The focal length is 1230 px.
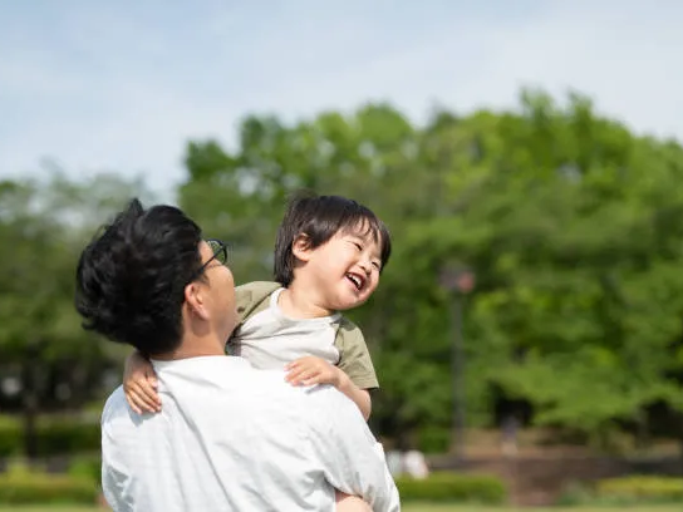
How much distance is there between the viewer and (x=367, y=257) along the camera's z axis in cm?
337

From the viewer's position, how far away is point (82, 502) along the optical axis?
25202 millimetres

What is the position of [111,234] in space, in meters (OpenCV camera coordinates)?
(-0.52, -0.05, 2.77)

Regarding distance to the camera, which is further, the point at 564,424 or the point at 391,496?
the point at 564,424

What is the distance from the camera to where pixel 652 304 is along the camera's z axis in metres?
30.6

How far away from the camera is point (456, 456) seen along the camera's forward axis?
34.1 meters

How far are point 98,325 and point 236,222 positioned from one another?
30.3 meters

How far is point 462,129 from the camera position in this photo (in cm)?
3783

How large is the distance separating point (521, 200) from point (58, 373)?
22.9 m

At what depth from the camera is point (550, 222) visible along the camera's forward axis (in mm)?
32257

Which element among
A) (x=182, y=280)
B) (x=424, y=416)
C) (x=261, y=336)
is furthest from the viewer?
(x=424, y=416)

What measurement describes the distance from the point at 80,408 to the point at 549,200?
26721 mm

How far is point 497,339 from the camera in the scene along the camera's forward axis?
123 feet

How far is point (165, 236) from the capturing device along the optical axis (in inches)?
108

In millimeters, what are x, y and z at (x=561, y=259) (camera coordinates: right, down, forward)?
(5801, 83, 32417)

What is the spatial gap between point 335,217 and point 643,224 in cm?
2853

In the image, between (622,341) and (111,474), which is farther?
(622,341)

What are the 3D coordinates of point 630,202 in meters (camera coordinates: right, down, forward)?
(7.85, -1.45, 33.44)

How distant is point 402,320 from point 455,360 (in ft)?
6.93

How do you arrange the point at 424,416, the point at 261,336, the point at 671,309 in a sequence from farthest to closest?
the point at 424,416 > the point at 671,309 > the point at 261,336

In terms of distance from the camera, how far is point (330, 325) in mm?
3350

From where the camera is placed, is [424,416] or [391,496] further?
[424,416]

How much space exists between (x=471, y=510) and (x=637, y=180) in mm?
17902
